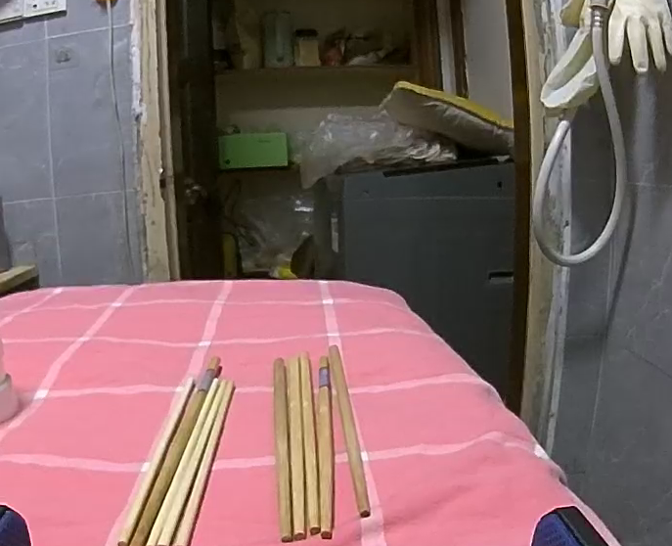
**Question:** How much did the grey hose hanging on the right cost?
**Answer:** The photo can't tell what the hose cost.

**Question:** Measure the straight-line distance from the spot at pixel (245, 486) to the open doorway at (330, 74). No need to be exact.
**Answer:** 2185 mm

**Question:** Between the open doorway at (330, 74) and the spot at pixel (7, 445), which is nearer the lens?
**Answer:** The spot at pixel (7, 445)

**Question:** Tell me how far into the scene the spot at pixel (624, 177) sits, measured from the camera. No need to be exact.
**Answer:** 938 mm

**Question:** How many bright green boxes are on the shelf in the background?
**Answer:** One green box.

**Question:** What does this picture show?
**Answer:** Two groups of wooden sticks lie on a pink cloth with white lines, in front of an open doorway with cluttered shelves and a large grey box-like object behind it.

